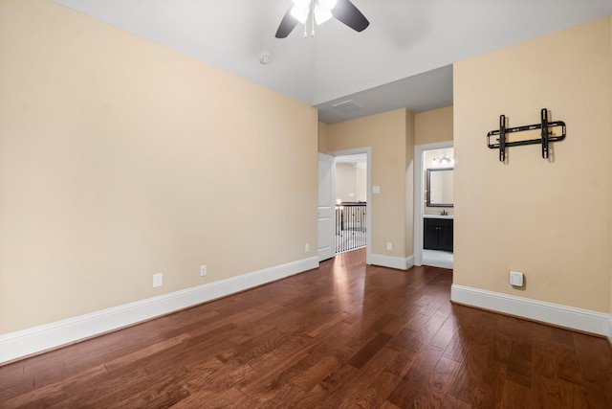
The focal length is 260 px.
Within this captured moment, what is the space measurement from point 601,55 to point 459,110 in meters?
1.10

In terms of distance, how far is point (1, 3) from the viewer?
6.19 ft

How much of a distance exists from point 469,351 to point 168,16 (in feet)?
12.9

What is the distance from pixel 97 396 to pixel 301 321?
61.2 inches

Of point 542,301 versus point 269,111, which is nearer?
point 542,301

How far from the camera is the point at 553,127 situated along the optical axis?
8.09 feet

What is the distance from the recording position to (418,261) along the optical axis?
15.3 feet

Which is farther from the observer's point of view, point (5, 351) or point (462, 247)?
point (462, 247)

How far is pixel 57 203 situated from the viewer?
82.8 inches

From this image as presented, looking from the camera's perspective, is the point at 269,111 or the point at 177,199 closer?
the point at 177,199

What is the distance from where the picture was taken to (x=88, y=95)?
7.38 ft

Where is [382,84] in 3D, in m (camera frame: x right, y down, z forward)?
(1.02, -1.61, 3.53)

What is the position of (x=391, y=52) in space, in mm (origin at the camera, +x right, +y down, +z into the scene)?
(1032, -1833, 3162)

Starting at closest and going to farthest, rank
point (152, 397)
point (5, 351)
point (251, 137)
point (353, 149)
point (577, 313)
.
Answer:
1. point (152, 397)
2. point (5, 351)
3. point (577, 313)
4. point (251, 137)
5. point (353, 149)

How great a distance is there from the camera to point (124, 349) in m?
2.08

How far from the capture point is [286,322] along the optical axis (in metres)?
2.53

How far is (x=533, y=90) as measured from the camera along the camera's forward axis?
2562 millimetres

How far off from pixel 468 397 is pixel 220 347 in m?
1.73

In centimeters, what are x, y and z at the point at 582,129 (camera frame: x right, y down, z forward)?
(248, -67, 235)

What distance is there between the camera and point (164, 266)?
272 centimetres

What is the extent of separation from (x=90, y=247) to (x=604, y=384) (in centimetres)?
386

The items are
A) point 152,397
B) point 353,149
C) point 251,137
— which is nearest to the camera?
point 152,397

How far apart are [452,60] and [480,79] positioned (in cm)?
38
